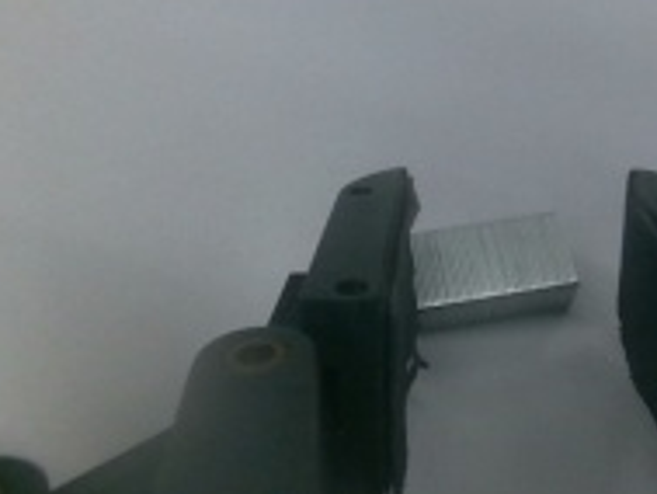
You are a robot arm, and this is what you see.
point (175, 266) depth (centimetres): 12.2
the plain white desk at (67, 29) depth (centimetres): 14.9
the plain white desk at (67, 29) to point (418, 144) straight line (centimetres): 7.1
d(point (95, 290), point (258, 307)) (centimetres): 2.5
